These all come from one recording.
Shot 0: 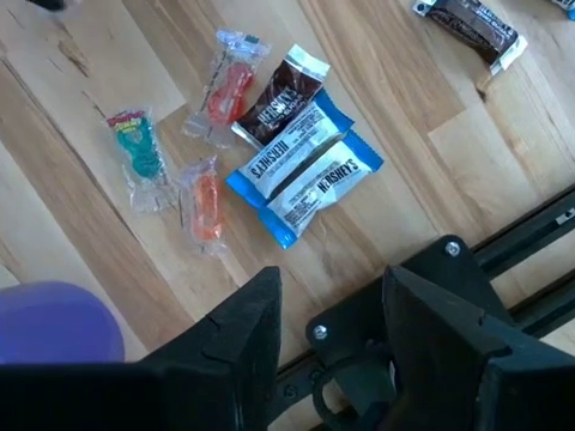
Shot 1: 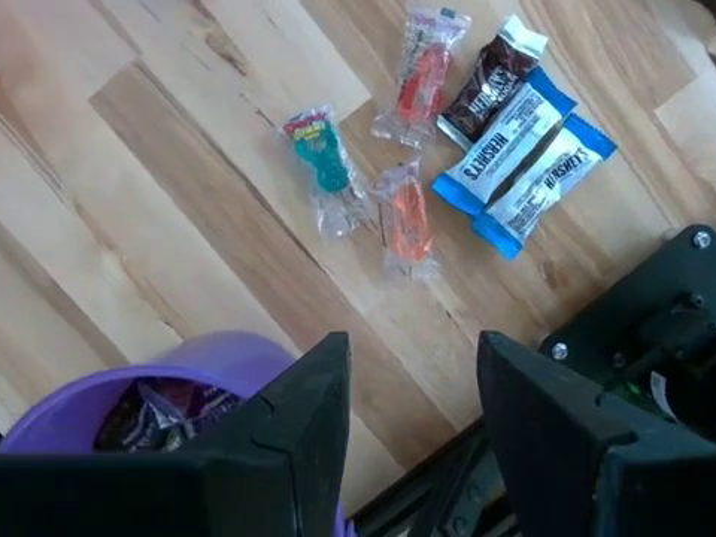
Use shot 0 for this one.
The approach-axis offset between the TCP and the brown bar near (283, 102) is 18.2 centimetres.
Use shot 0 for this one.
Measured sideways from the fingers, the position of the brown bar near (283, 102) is 2.3 centimetres left.
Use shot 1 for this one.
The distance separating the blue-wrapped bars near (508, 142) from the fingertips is 20.2 centimetres.
